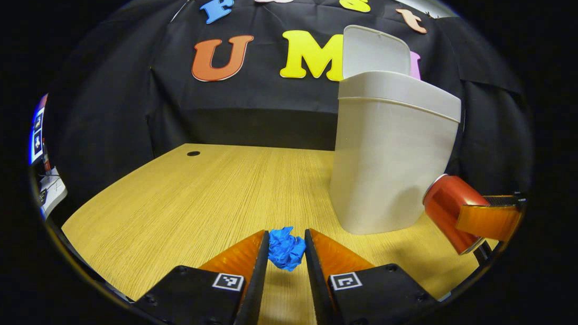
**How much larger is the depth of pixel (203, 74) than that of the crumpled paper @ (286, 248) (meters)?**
0.388

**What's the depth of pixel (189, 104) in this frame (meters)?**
0.545

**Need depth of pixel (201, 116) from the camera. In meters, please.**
0.568

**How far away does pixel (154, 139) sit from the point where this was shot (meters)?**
0.592

